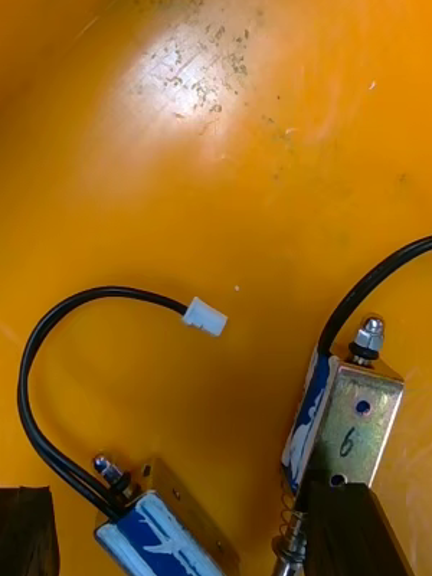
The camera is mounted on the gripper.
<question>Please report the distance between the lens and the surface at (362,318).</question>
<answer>12.3 cm</answer>
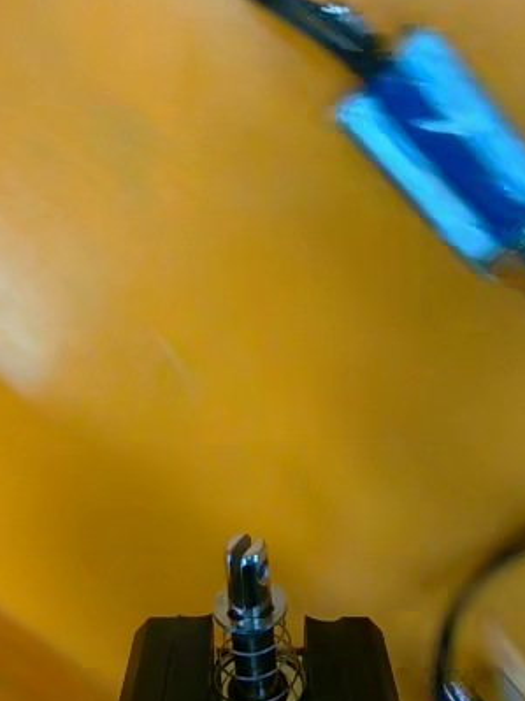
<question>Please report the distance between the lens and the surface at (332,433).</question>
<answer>12.2 cm</answer>
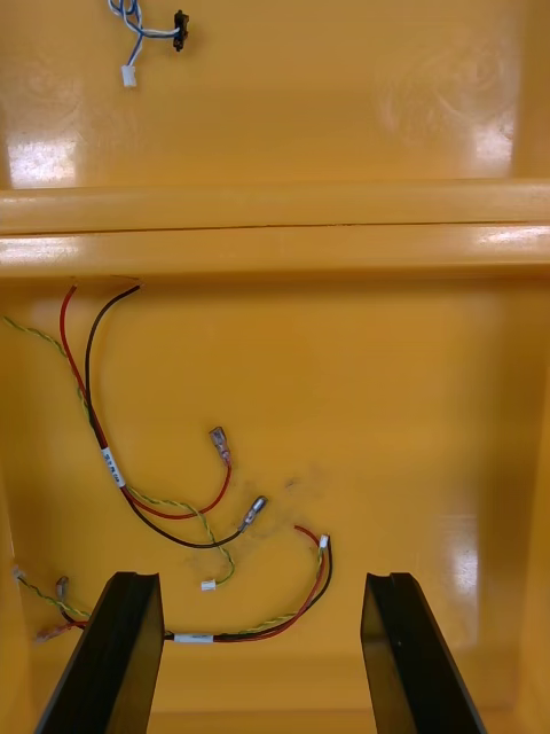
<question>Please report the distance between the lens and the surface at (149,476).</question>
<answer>24.8 cm</answer>
